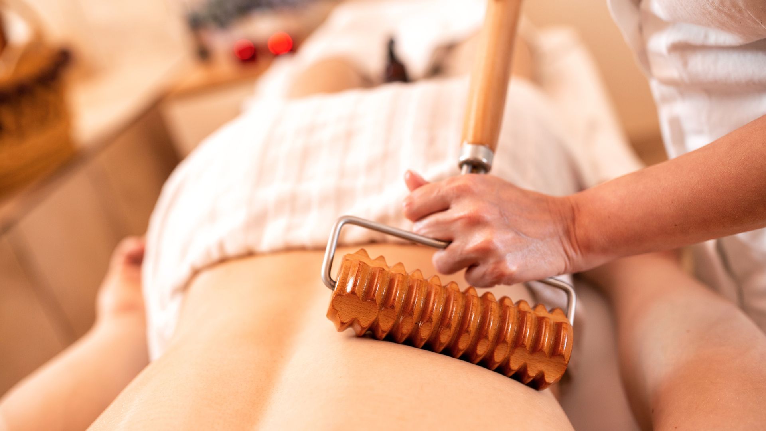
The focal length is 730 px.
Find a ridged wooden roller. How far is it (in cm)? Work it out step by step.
Position in the image: (451, 321)
Edges: (336, 286), (568, 355)
Apparent size = √((568 − 336)² + (355 − 286)²) = 242 px
True size ≈ 16.0 cm
Distance = focal length × true size ÷ apparent size = 730 × 16.0 ÷ 242 = 48.3 cm
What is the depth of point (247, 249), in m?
0.67
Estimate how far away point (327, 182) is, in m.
0.69
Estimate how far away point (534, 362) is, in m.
0.48
